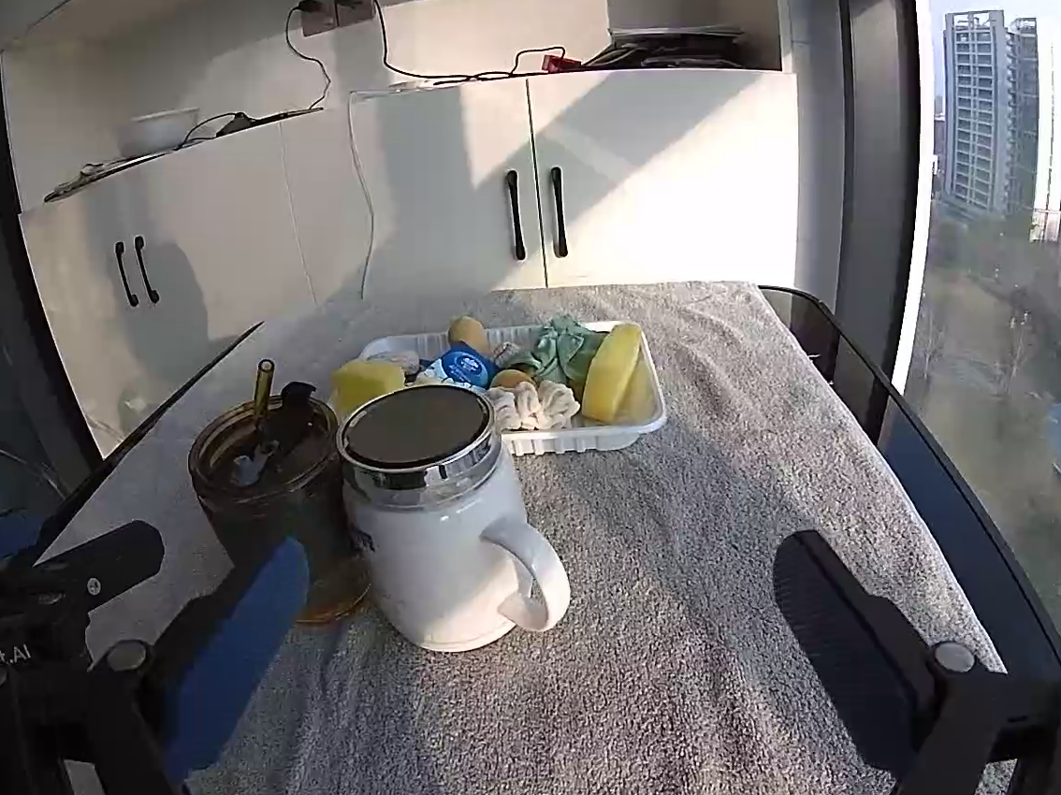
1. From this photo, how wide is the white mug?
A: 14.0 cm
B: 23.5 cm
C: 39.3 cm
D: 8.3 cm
D
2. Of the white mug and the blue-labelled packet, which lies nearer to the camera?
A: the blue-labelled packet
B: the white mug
B
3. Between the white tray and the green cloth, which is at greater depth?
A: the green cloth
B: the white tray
A
